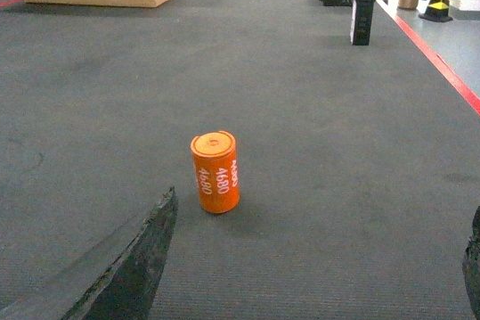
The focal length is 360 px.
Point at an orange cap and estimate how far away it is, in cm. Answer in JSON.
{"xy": [215, 173], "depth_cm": 35.6}
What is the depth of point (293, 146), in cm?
50.0
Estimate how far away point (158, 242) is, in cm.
8.9
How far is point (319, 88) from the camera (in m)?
0.666
